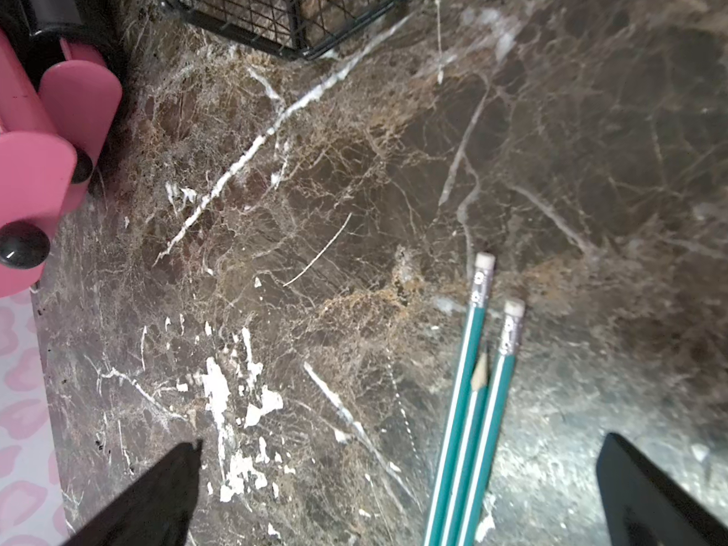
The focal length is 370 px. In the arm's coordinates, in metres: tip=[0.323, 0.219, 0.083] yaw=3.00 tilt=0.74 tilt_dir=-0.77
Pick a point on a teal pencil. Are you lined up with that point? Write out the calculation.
Teal pencil: pixel (480, 379)
Going straight down, the gripper lands at: (491, 382)
Offset right in the picture ≈ -0.005 m
Offset up in the picture ≈ 0.000 m
Picture right, in the arm's axes = (cos(yaw), sin(yaw)) = (cos(3.00), sin(3.00)) = (-0.990, 0.141)
Picture up, in the arm's axes = (-sin(yaw), cos(yaw)) = (-0.141, -0.990)
Move = offset right × picture right + offset up × picture up = -0.005 × (-0.990, 0.141) + 0.000 × (-0.141, -0.990) = (0.005, -0.001) m
Goal = tip + move = (0.323, 0.219) + (0.005, -0.001) = (0.328, 0.218) m
Distance to move = √(0.005² + (-0.001)²) = 0.005 m
Lined up (within 0.02 m)? 0.005 < 0.02, so yes
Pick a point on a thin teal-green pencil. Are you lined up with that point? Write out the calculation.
Thin teal-green pencil: pixel (483, 261)
Going straight down, the gripper lands at: (491, 382)
Offset right in the picture ≈ -0.003 m
Offset up in the picture ≈ 0.045 m
Picture right, in the arm's axes = (cos(yaw), sin(yaw)) = (cos(3.00), sin(3.00)) = (-0.990, 0.141)
Picture up, in the arm's axes = (-sin(yaw), cos(yaw)) = (-0.141, -0.990)
Move = offset right × picture right + offset up × picture up = -0.003 × (-0.990, 0.141) + 0.045 × (-0.141, -0.990) = (-0.003, -0.045) m
Goal = tip + move = (0.323, 0.219) + (-0.003, -0.045) = (0.320, 0.174) m
Distance to move = √((-0.003)² + (-0.045)²) = 0.045 m
Lined up (within 0.02 m)? 0.045 ≥ 0.02, so no
